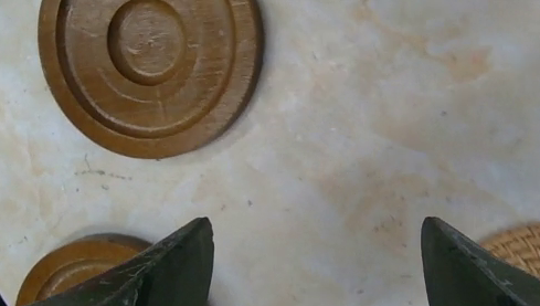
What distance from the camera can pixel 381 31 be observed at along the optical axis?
21.0cm

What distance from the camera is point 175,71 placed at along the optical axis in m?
0.23

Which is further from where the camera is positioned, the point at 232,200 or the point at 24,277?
the point at 24,277

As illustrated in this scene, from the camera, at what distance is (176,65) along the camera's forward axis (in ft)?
0.76

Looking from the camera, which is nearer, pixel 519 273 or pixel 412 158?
pixel 519 273

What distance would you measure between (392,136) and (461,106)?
0.03 meters

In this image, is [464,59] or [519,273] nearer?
[519,273]

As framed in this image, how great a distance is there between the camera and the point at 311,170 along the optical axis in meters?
0.23

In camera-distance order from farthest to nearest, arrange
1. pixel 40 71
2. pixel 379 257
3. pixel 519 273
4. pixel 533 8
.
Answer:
pixel 40 71
pixel 379 257
pixel 533 8
pixel 519 273

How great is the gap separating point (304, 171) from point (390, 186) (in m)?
0.04

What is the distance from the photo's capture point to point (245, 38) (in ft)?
0.71

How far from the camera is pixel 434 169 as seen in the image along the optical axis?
0.21 meters

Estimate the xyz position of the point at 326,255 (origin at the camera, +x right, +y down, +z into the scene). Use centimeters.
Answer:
(2.8, 5.0, 23.0)

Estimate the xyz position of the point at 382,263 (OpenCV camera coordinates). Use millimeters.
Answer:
(54, 53, 223)

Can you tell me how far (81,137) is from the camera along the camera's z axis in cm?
25.8

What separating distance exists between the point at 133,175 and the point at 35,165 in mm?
56

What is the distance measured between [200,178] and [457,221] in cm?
12.6

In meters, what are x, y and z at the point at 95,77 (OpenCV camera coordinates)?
(-0.083, -0.036, 0.242)

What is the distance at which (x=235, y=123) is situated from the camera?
23.4 cm

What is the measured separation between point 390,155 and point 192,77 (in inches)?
3.87

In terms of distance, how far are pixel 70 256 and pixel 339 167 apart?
0.14m

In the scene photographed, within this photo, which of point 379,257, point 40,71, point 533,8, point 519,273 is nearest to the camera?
point 519,273

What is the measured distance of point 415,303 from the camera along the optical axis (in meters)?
0.22
